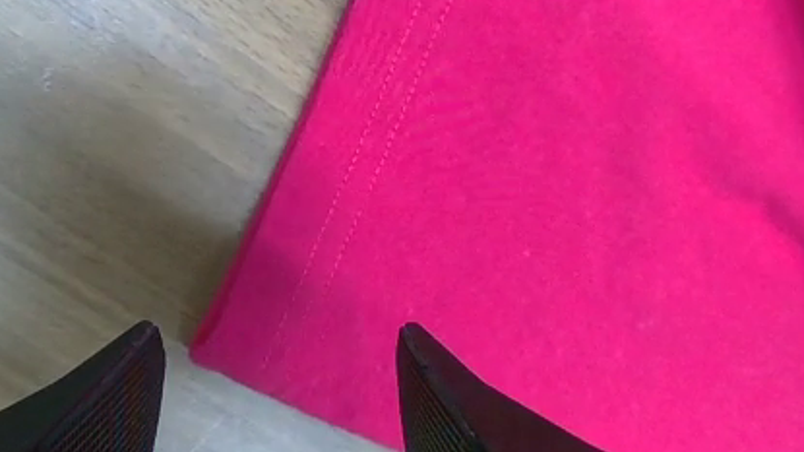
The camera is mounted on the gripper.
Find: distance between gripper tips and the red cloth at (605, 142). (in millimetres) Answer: about 106 mm
